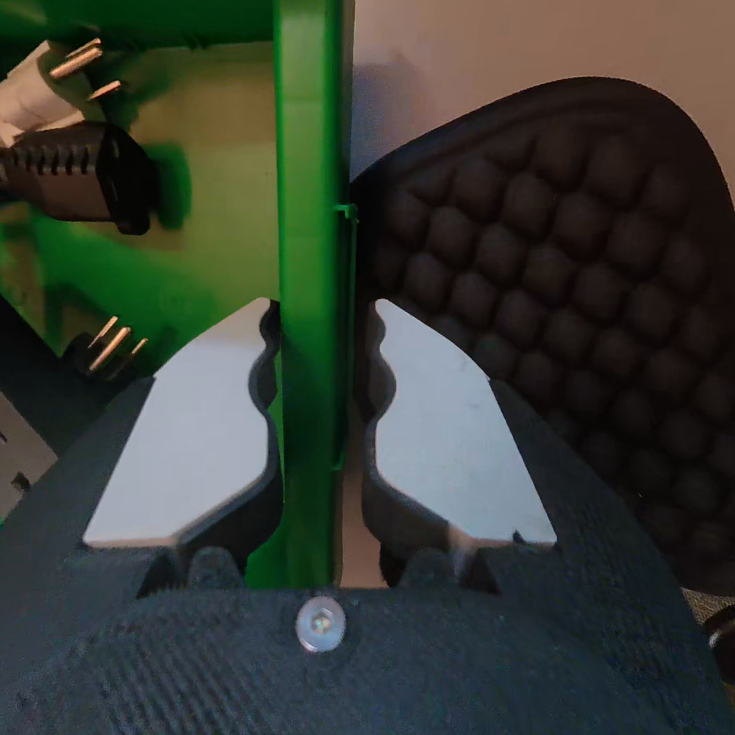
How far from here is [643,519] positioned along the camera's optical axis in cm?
16.3

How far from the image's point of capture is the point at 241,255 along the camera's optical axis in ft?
0.509

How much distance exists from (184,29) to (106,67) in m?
0.040

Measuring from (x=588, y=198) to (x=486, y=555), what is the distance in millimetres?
108

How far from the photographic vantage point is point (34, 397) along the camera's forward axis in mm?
119

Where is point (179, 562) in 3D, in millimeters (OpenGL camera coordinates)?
(-29, -29, -63)

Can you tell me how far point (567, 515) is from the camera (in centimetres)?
7.2

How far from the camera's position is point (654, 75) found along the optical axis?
131mm

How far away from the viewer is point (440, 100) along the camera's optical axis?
136 mm

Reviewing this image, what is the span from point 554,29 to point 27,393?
19.4cm

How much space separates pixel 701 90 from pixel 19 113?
0.214 meters

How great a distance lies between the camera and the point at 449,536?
68mm

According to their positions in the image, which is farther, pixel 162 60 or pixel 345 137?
pixel 162 60

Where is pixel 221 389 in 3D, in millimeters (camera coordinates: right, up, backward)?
(-32, -4, -88)

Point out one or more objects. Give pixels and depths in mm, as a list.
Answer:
- green bin (305, 103): 96 mm
- white plug (27, 103): 120 mm
- black plug (75, 179): 121 mm

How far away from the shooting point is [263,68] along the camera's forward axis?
0.433 ft
